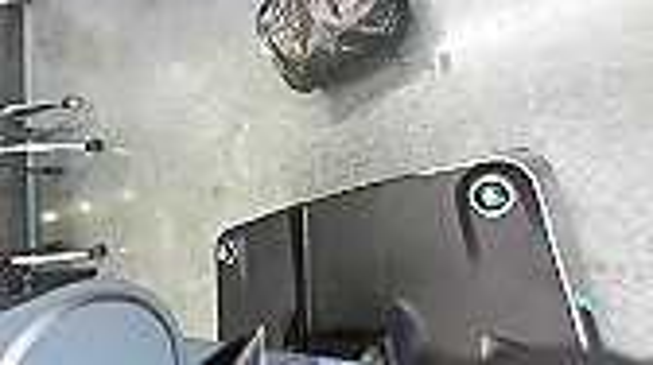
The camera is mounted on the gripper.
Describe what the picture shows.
A gripper's dark plastic parts are seen from above over a grey speckled floor, with a crumpled, shiny dark bundle at the top and some thin rods at the left edge.

Does point (468, 254) or the floor @ (495, 99) sit farther from the camera? Reply in plain English.
The floor @ (495, 99) is deeper.

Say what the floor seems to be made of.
It looks like grey concrete or a similar speckled stone-like material.

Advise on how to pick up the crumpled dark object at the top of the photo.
Grip a gathered fold of it gently and lift slowly, so that it doesn't tear.

